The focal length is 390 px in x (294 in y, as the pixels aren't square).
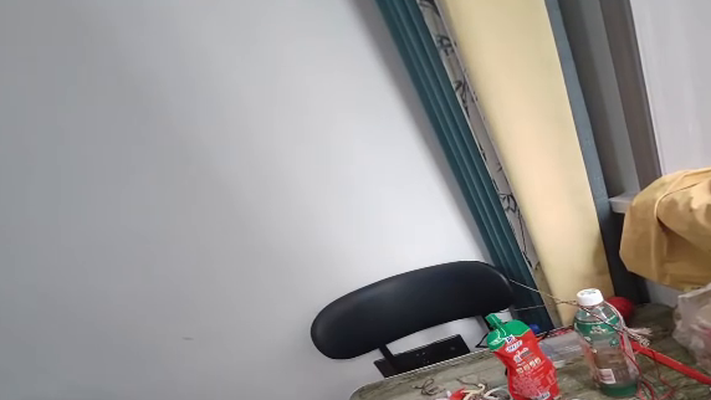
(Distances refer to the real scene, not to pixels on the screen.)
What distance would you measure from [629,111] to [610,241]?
274 mm

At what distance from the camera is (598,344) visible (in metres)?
0.403

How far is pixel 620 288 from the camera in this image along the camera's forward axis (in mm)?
666

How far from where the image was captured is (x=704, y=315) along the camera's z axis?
0.368 metres

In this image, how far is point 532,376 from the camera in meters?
0.466

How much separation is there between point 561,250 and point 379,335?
1.684ft

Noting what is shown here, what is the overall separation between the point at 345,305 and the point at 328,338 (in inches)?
4.18

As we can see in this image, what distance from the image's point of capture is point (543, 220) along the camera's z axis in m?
0.638

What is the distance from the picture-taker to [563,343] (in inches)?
23.86

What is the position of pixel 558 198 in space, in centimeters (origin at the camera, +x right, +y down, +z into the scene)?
(32.7, -1.7, 62.6)

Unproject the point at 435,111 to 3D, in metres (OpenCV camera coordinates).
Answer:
(0.155, -0.216, 0.833)

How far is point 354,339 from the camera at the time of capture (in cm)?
87.1

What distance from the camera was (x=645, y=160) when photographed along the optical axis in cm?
54.9

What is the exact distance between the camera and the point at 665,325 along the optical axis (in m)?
0.543

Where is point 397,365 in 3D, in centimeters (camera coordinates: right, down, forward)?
(8.7, 58.4, 97.7)

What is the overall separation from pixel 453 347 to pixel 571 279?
0.488 meters
